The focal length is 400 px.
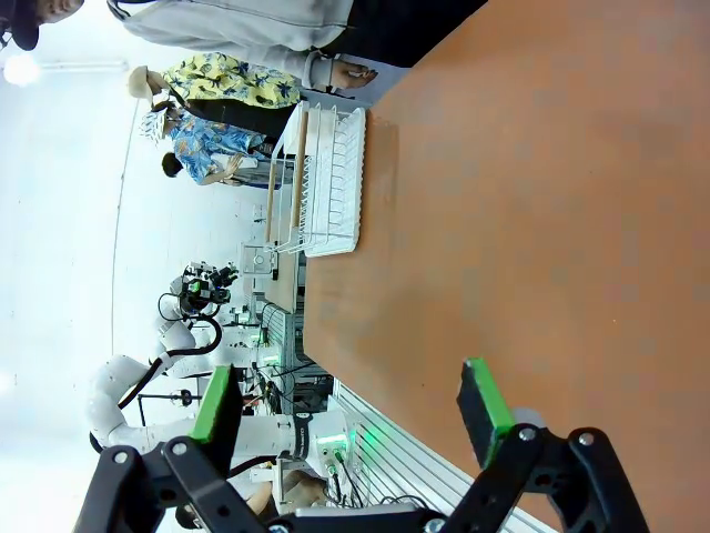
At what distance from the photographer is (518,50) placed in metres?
0.39

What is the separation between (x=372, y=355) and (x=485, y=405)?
0.62m

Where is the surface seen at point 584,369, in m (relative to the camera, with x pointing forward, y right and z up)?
(0.300, 0.195, -0.082)

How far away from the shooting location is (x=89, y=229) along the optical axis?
399.3 centimetres

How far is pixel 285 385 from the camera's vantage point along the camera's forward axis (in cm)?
208.3

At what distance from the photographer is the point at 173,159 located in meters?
3.30

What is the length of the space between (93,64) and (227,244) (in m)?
3.06

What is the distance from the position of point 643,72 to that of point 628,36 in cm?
4.1

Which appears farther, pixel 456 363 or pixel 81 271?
pixel 81 271

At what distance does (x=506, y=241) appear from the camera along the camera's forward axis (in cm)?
41.1

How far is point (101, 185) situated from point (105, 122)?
81.3 cm

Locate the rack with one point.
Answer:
(327, 189)

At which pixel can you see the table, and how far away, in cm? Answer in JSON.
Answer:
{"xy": [499, 223], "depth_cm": 42.2}

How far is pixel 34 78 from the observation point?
3535 mm

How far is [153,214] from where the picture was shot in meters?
4.37

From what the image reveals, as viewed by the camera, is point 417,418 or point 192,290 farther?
point 192,290

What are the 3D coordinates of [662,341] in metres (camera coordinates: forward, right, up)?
(0.230, 0.224, -0.049)

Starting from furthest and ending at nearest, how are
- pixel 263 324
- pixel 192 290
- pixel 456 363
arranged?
pixel 263 324 → pixel 192 290 → pixel 456 363

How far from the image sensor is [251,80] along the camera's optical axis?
5.869 feet
